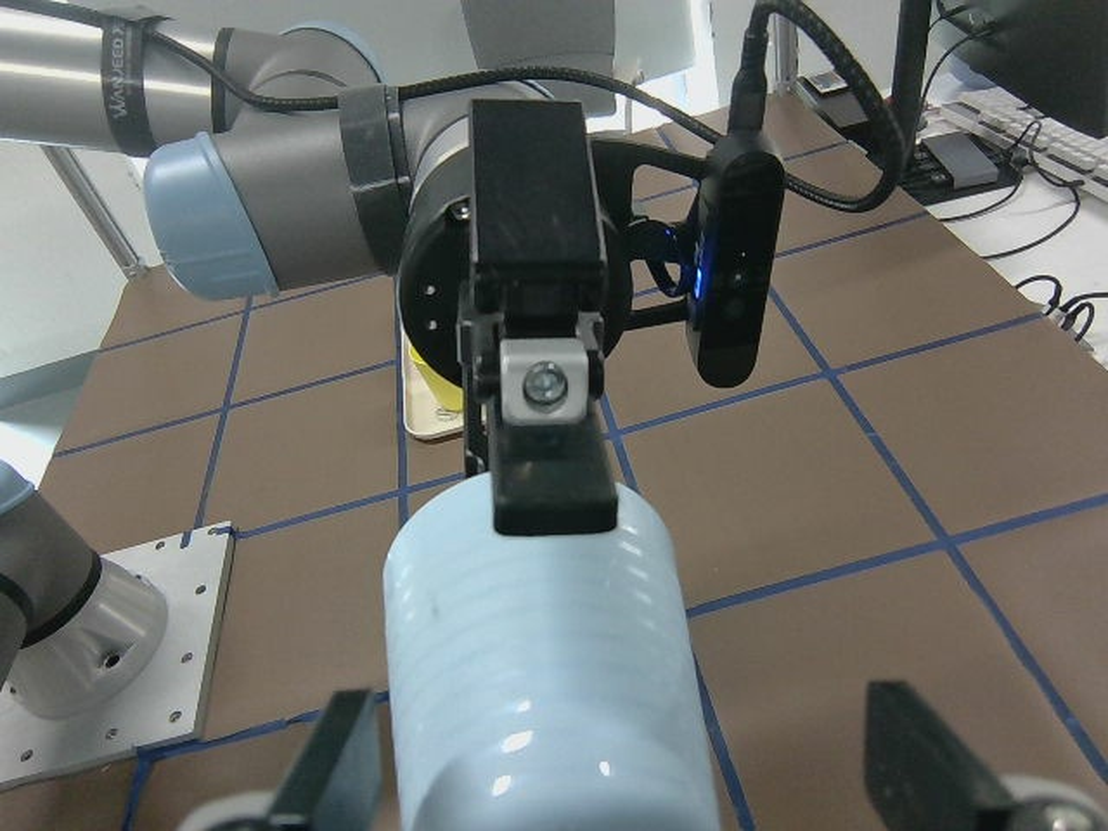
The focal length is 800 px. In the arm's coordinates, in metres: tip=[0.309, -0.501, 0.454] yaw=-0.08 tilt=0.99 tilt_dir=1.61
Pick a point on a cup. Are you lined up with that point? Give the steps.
Cup: at (539, 695)
Going straight down, the gripper lands at: (617, 707)
Error right in the image ≈ -0.015 m
Error up in the image ≈ 0.002 m
Image right, in the arm's axes = (cos(yaw), sin(yaw)) = (cos(-0.08), sin(-0.08)) = (0.997, -0.080)
Image up, in the arm's axes = (-sin(yaw), cos(yaw)) = (0.080, 0.997)
Move = error right × image right + error up × image up = -0.015 × (0.997, -0.080) + 0.002 × (0.080, 0.997) = (-0.015, 0.003) m
Target = tip + move = (0.309, -0.501) + (-0.015, 0.003) = (0.294, -0.498) m
Distance to move = √((-0.015)² + 0.003²) = 0.015 m
Lined up (within 0.02 m)? 0.015 < 0.02, so yes
